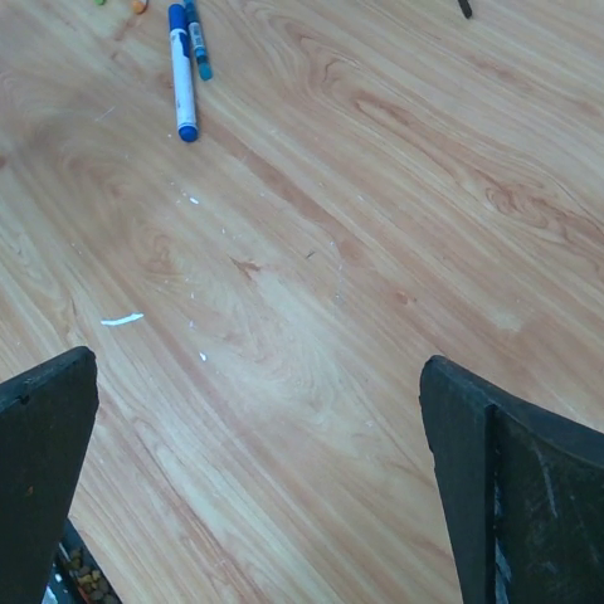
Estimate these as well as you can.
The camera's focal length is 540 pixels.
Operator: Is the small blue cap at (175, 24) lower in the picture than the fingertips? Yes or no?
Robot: No
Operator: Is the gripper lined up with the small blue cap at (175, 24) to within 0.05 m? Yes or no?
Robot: No
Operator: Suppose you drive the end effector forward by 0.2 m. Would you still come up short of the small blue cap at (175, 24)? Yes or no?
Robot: Yes
